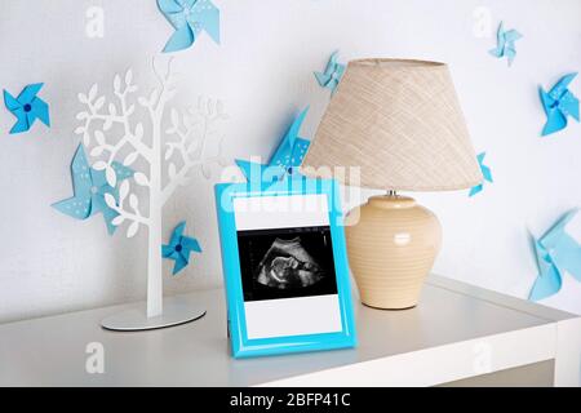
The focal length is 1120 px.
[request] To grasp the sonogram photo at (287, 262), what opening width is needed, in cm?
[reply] Approximately 10.6 centimetres
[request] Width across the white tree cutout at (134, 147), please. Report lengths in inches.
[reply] Approximately 6.2 inches
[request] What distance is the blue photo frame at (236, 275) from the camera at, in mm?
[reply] Approximately 1270 millimetres
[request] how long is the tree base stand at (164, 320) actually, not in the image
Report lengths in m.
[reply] Approximately 0.127 metres
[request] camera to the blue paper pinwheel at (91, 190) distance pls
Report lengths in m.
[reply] Approximately 1.404 metres
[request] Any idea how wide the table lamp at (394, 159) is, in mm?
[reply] Approximately 209 millimetres
